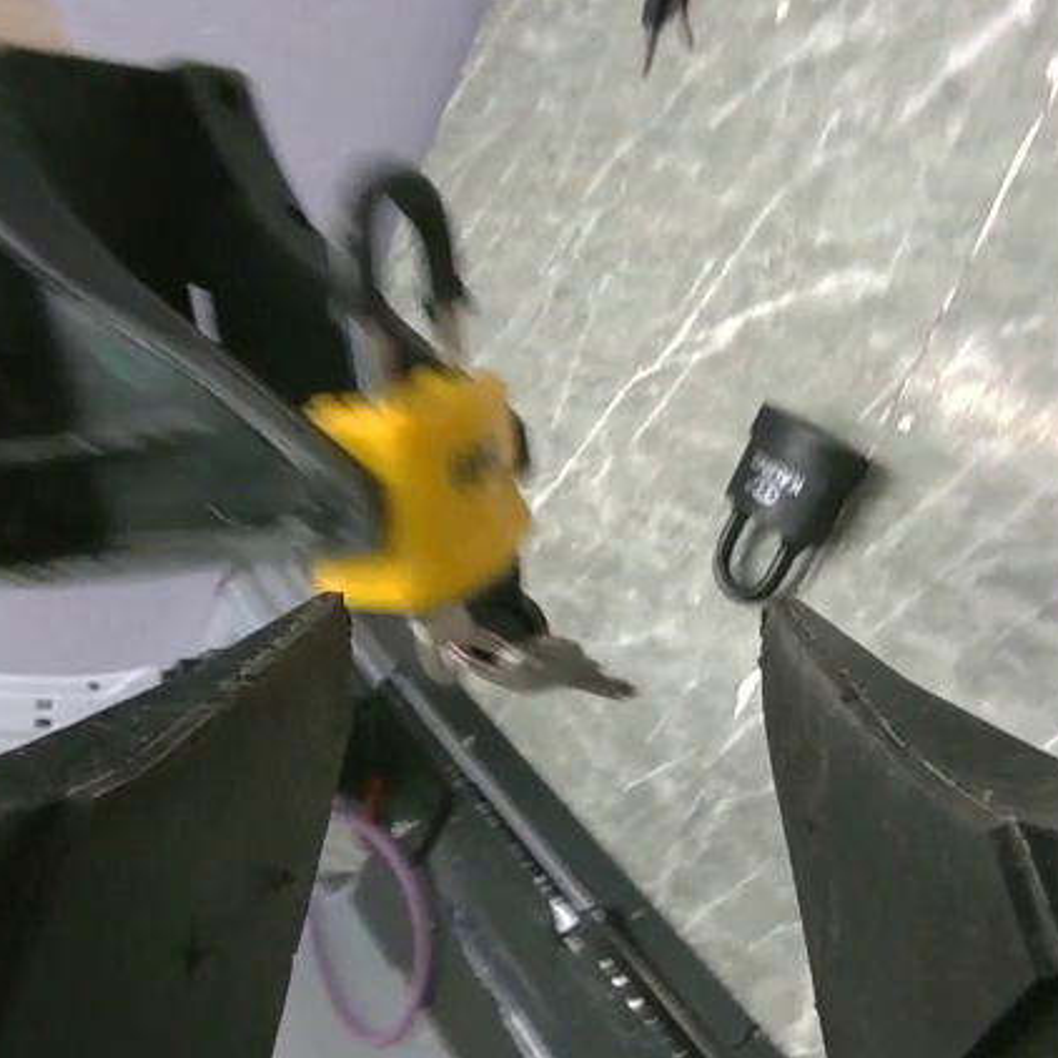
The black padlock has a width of 0.050 m.
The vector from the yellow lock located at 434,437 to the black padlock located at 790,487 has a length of 0.284 m.
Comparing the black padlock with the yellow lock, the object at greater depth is the black padlock.
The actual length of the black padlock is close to 0.091 m.
